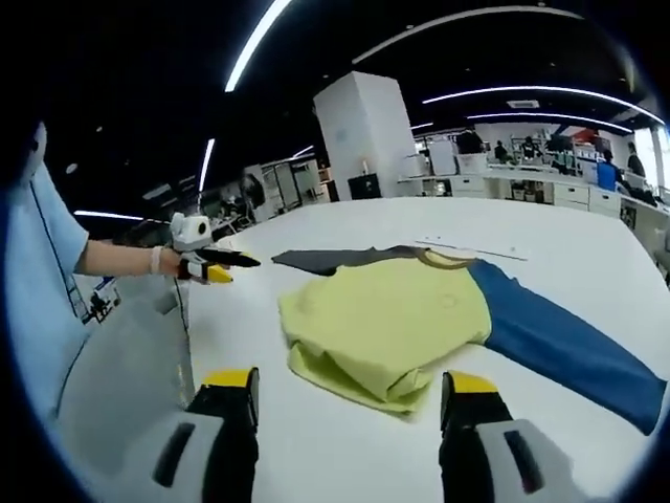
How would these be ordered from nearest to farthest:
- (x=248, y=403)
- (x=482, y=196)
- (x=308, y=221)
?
(x=248, y=403), (x=308, y=221), (x=482, y=196)

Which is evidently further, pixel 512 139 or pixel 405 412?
pixel 512 139

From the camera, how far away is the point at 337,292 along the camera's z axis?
378 millimetres

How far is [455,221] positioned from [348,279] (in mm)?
437

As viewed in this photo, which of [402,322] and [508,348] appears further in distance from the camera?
[402,322]

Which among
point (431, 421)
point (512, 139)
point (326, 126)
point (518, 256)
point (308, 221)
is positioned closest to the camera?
point (431, 421)

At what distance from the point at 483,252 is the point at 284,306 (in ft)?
1.39

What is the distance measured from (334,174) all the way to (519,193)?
371.2cm

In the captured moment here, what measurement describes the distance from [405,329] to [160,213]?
20.745 feet

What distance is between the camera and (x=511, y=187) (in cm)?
337.1

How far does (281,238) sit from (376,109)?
2.62 meters

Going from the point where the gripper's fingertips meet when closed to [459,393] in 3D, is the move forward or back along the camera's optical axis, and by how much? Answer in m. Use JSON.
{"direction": "back", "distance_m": 0.059}

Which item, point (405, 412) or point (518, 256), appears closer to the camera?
point (405, 412)

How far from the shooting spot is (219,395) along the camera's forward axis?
0.239 feet

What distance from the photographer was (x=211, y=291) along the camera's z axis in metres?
0.57

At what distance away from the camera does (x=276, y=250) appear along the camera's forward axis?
783 mm

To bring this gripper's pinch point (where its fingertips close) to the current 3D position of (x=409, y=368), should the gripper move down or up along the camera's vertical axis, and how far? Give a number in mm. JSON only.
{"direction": "down", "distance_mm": 39}

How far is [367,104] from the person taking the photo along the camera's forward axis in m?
2.34

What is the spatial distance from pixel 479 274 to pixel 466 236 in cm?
21.0

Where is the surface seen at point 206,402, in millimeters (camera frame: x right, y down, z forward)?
(-58, 55, 66)

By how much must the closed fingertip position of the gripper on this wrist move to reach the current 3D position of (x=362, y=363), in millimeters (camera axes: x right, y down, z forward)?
(5, 37, 75)

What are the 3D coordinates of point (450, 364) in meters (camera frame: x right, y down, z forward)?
(0.113, 0.103, 0.205)

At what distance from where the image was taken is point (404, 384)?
0.590ft

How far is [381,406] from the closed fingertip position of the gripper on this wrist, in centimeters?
9.4

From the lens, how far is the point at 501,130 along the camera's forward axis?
4026 mm

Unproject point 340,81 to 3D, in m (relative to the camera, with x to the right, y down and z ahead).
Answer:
(-0.085, -2.704, 2.312)

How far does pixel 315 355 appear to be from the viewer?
239 mm
